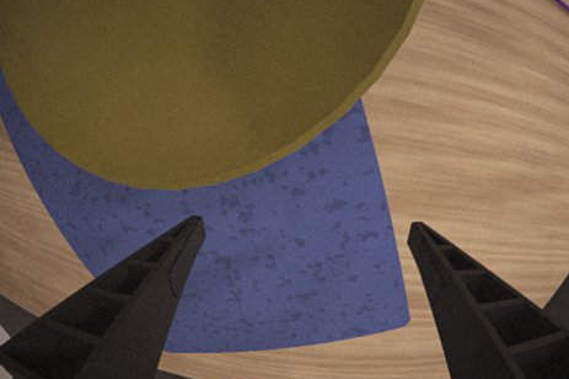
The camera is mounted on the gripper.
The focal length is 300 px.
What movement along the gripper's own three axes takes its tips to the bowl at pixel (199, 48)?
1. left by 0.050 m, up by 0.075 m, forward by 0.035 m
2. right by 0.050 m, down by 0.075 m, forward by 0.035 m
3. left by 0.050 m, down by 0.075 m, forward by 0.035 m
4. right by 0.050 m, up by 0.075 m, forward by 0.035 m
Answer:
1. left by 0.050 m, up by 0.075 m, forward by 0.035 m
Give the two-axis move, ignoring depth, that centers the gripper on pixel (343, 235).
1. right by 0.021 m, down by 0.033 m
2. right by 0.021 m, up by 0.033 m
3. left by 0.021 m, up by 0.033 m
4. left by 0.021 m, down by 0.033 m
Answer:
1. right by 0.021 m, down by 0.033 m
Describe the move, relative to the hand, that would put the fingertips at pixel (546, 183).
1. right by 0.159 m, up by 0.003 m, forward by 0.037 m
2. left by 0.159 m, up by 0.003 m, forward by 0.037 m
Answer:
1. right by 0.159 m, up by 0.003 m, forward by 0.037 m
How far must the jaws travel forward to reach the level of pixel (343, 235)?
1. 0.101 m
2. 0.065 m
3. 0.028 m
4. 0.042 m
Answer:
4. 0.042 m
